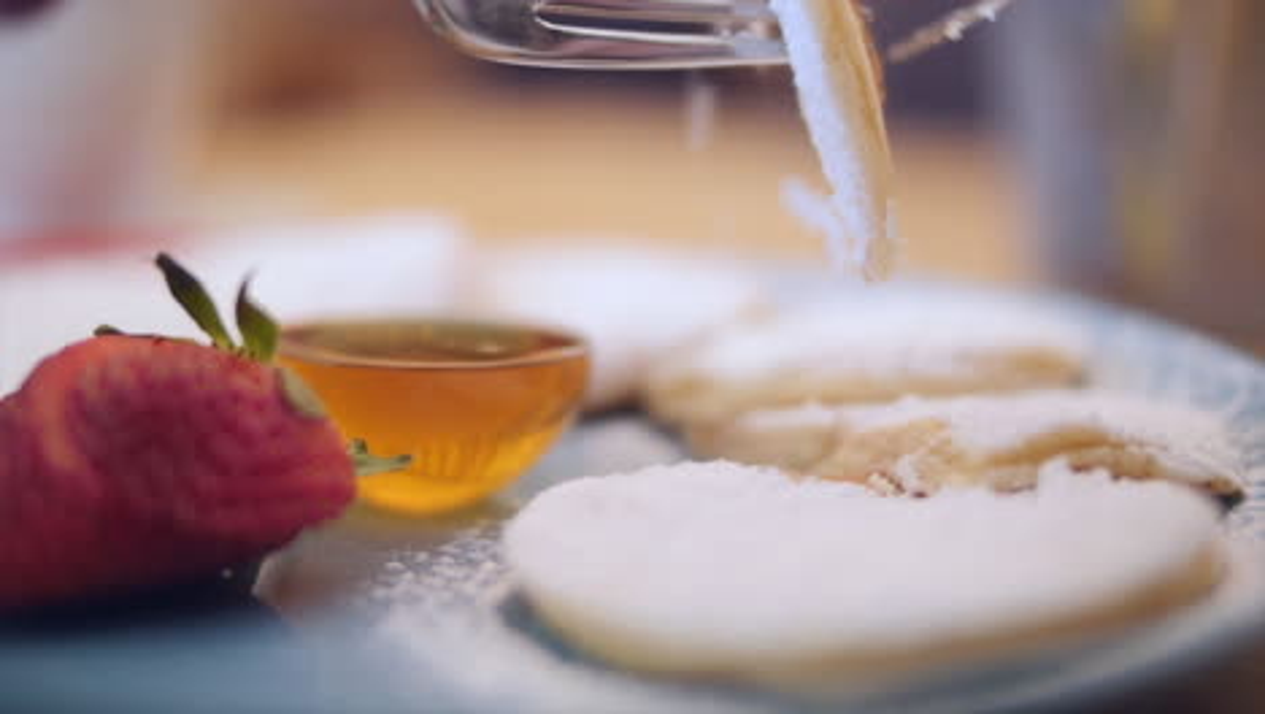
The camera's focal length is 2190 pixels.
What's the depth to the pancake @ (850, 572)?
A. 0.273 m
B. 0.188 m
A
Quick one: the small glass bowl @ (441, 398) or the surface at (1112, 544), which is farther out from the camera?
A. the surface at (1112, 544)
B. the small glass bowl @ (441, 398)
B
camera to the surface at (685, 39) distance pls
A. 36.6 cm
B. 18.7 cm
A
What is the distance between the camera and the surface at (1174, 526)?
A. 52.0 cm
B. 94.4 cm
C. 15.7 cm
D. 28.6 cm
D
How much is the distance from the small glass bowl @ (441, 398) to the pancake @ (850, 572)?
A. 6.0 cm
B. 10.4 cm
B
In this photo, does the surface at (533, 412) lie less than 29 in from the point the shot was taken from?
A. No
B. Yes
B
